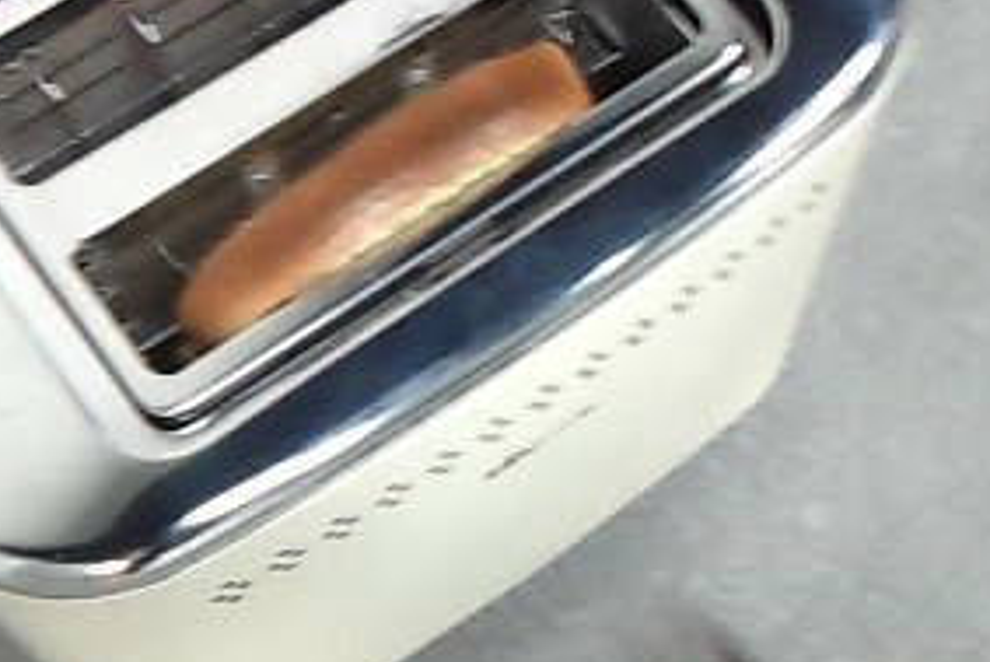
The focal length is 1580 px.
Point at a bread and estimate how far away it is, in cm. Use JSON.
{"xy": [463, 131], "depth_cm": 32.8}
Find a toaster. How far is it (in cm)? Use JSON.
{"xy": [449, 54], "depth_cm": 35.8}
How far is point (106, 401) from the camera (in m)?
0.311
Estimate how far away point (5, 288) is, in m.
0.318
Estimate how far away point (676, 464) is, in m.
0.481
